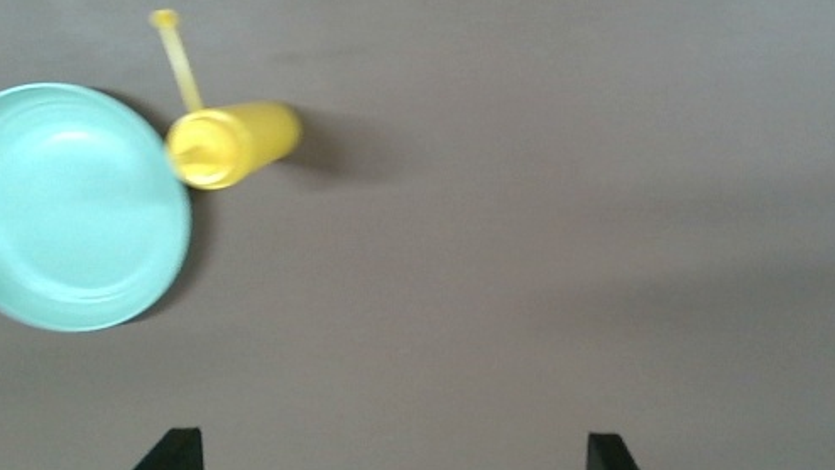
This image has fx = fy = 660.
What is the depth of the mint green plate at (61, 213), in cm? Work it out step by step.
Actual size ≈ 19.8 cm
Edges: (2, 92), (113, 324)
Size in the image = √((113 − 2)² + (324 − 92)²) = 257 px
Depth = focal length × actual size / size in the image = 660 × 19.8 / 257 = 50.8 cm
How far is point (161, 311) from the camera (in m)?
0.552
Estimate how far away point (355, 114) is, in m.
0.518
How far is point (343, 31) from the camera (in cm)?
50.6
